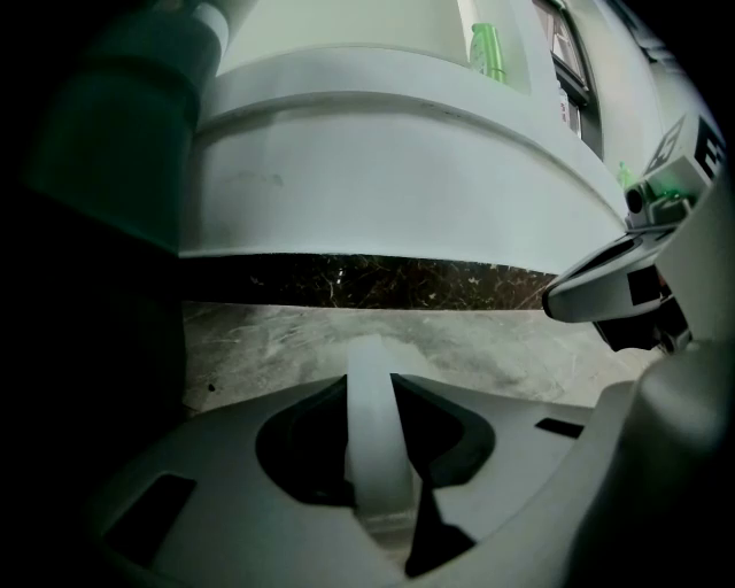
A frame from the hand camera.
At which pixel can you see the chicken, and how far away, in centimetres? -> I don't see a chicken.
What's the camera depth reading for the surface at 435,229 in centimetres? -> 25.0 cm
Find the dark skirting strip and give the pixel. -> 379,281
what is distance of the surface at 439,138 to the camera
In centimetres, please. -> 19.3 cm
